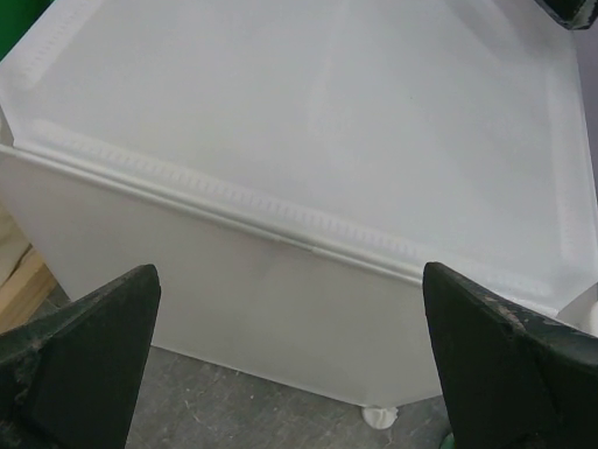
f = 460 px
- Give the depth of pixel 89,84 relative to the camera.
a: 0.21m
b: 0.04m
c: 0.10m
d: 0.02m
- a
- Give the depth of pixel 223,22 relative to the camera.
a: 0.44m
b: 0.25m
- b
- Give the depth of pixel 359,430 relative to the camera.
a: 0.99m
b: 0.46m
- b
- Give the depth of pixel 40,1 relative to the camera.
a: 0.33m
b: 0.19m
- a
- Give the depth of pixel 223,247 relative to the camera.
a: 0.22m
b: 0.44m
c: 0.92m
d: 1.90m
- a
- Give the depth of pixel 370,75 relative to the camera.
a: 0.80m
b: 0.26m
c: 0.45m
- b
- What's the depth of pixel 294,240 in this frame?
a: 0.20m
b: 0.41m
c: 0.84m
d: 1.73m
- a
